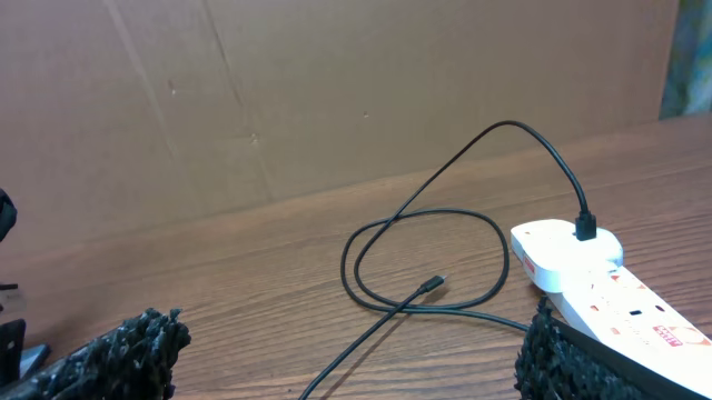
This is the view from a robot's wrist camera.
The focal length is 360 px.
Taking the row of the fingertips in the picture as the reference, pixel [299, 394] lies below it.
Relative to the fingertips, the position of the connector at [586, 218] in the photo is higher.
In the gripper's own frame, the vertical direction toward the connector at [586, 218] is down.
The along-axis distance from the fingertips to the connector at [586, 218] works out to 17.9cm.
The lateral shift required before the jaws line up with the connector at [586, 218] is 18.2cm right.
